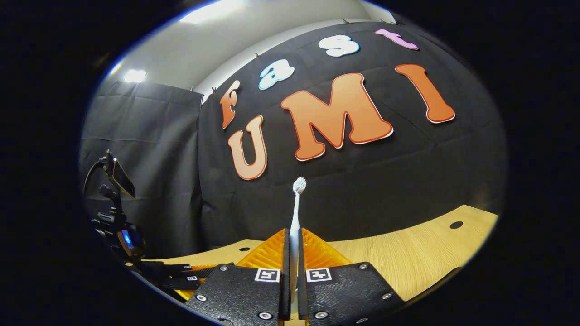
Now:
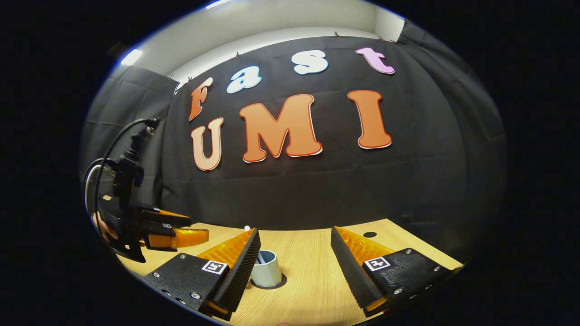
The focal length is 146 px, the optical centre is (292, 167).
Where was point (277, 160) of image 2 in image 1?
[341, 151]
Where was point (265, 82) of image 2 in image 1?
[300, 70]
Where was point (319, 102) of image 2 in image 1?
[370, 79]
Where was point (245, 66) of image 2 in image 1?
[270, 62]
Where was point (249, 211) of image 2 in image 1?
[311, 221]
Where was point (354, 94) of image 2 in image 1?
[401, 68]
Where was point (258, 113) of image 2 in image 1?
[305, 101]
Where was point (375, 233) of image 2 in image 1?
[461, 222]
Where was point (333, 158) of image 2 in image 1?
[407, 138]
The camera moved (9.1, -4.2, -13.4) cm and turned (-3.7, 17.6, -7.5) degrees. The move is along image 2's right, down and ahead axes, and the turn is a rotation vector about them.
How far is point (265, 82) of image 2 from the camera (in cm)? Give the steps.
Match in image 1: (300, 70)
Lens distortion: too large to triangulate
Estimated depth ≈ 64.2 cm
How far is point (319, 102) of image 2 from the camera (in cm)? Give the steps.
Match in image 1: (370, 79)
Lens distortion: too large to triangulate
Estimated depth ≈ 56.6 cm
